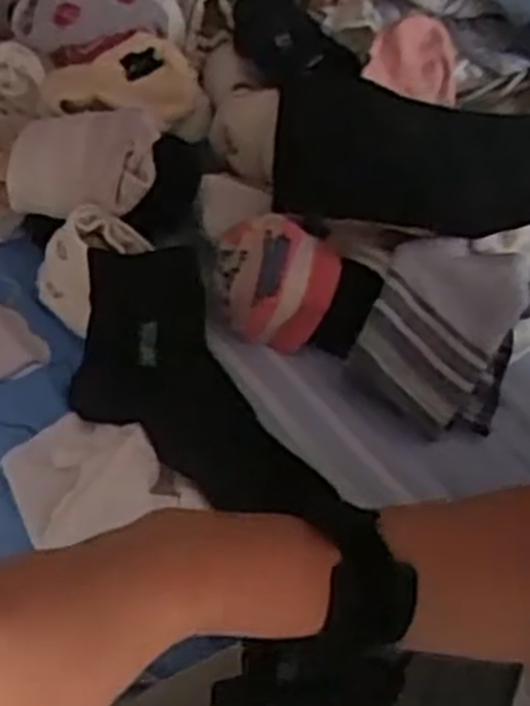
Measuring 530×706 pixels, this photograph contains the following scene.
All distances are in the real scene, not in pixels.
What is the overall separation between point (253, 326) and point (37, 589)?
1.162 ft

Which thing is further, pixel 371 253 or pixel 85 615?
pixel 371 253

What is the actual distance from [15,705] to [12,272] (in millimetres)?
436

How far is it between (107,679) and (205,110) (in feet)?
1.675

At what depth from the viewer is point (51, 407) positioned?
1.917 ft

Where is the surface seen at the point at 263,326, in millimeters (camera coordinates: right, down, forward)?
(-1, -16, 620)

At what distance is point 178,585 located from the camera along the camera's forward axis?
298 mm

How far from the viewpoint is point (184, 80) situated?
647 mm

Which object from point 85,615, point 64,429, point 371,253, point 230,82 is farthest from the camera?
point 230,82

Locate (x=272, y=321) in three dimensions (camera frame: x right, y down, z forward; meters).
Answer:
(0.004, -0.020, 0.620)

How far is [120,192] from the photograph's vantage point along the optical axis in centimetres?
58.9

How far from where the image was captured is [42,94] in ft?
2.118

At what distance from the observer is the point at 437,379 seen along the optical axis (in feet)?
2.016

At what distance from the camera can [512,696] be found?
1.407 feet

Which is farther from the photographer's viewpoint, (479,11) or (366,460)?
(479,11)

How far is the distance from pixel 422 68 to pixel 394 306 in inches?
7.84

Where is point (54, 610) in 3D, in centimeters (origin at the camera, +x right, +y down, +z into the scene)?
(-5.9, 7.2, 27.4)

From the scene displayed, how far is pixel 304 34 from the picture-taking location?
2.262 feet

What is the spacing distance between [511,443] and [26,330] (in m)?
0.314

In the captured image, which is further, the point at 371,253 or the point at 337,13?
the point at 337,13

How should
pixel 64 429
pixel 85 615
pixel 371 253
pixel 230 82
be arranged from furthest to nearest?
1. pixel 230 82
2. pixel 371 253
3. pixel 64 429
4. pixel 85 615

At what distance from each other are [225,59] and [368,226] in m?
0.192

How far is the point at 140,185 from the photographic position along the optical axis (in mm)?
594
